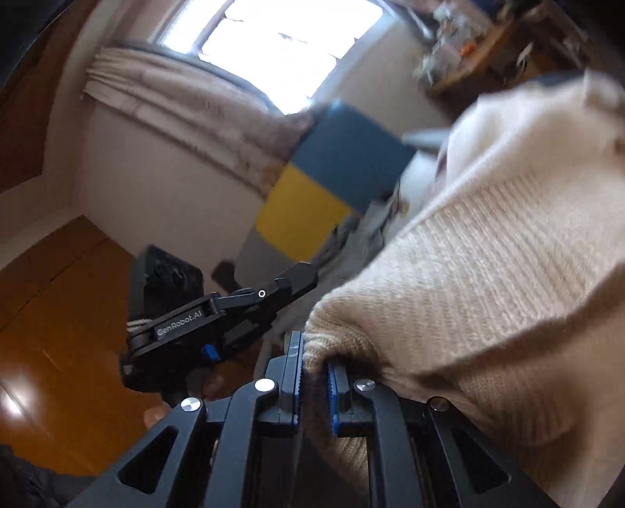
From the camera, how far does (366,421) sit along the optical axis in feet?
0.231

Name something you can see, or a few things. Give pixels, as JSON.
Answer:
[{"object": "cream sweater", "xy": [488, 274]}]

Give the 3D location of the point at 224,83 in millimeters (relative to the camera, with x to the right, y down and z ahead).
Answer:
(-429, -943, 850)

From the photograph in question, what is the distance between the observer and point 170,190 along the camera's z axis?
3.901ft

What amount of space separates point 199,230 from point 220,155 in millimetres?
525

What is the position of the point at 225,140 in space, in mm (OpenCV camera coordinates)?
(-415, -653, 985)

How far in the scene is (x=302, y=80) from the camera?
92.3 centimetres

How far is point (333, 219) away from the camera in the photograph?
102.4 cm

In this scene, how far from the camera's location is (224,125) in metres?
0.931

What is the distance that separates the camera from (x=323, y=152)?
0.927m

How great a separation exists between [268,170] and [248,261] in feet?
1.683

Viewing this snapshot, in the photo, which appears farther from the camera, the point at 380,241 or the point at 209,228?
the point at 209,228

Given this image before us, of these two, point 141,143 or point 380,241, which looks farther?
point 141,143

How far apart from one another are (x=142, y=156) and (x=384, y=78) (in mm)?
1386

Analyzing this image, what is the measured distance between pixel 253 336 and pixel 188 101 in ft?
4.218

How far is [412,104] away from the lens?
89.9 centimetres

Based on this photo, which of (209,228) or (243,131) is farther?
(209,228)

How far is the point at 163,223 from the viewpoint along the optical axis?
4.288 feet
